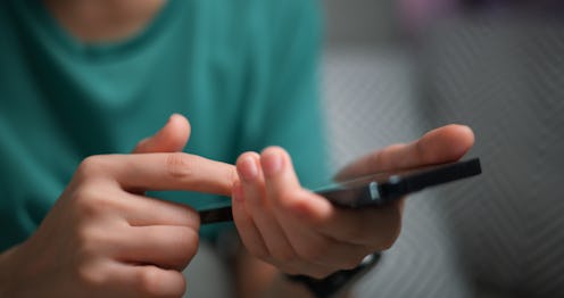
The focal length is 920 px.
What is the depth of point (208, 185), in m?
0.57
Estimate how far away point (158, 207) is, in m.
0.58
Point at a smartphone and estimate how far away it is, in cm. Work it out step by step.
Position in the image: (378, 188)
Endpoints: (202, 220), (480, 167)
Size in pixels = sqrt((480 - 202)^2 + (220 - 167)^2) = 283 px
True size: about 14.8 cm
Depth = focal length * true size / size in pixels = 920 * 14.8 / 283 = 48.1 cm
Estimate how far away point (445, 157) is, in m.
0.52
